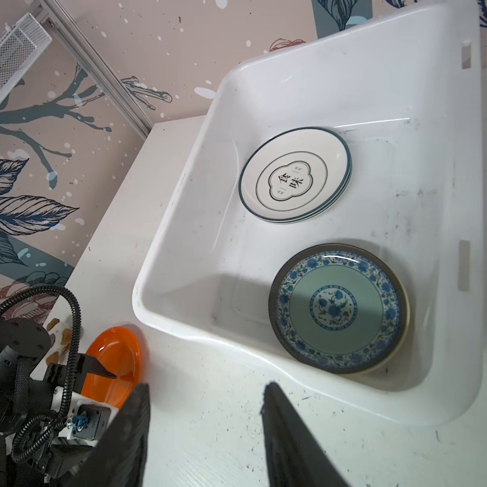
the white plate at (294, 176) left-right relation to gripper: right
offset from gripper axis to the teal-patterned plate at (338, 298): right: 170 millimetres and down: 129 millimetres
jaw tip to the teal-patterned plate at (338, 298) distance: 301 millimetres
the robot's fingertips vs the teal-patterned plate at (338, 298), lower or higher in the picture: lower
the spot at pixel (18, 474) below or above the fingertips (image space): below
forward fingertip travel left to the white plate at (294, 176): 392 millimetres
